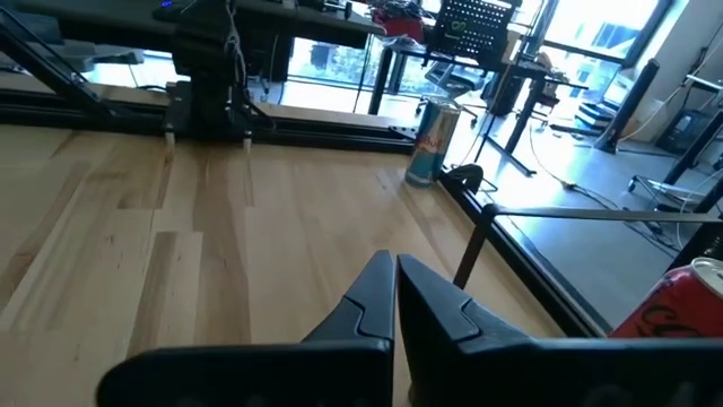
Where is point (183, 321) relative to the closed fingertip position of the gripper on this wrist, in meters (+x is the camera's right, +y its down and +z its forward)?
(-0.163, 0.078, 0.191)

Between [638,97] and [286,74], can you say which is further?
[638,97]

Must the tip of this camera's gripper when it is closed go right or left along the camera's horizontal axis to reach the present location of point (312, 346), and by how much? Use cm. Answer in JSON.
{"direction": "left", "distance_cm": 1.6}

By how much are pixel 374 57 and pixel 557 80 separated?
1424 millimetres

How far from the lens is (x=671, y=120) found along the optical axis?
448.2 centimetres

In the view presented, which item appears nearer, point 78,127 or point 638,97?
point 78,127

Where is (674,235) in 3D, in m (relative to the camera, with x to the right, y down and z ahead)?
(2.266, 0.231, 2.687)

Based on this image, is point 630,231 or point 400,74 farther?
point 400,74

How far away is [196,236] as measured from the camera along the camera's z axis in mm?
385

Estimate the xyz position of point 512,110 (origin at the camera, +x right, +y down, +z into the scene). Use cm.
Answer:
(147.1, -96.4, 374.2)

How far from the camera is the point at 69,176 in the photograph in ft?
1.363

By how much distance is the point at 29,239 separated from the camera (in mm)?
332

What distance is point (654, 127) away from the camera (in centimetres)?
448.9

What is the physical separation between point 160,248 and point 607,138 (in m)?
4.812

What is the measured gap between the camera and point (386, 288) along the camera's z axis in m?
0.078

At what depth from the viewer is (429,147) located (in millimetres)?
553

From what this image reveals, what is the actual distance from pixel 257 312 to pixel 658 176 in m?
4.567

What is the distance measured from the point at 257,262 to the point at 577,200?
119.39 inches

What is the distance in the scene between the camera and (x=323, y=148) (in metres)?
0.628

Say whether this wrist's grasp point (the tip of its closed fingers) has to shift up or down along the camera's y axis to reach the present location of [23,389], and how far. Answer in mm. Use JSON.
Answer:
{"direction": "down", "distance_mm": 100}

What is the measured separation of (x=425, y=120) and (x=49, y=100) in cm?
53.5

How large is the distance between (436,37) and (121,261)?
228.8 centimetres

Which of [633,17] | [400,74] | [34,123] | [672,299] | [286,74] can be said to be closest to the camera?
[672,299]

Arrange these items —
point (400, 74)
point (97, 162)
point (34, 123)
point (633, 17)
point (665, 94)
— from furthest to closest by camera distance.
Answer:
point (665, 94)
point (633, 17)
point (400, 74)
point (34, 123)
point (97, 162)

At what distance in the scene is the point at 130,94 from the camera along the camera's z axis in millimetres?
617

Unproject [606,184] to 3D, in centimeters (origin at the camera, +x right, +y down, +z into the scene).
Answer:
(212.7, -17.6, 326.2)

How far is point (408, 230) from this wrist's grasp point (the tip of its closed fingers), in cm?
37.9
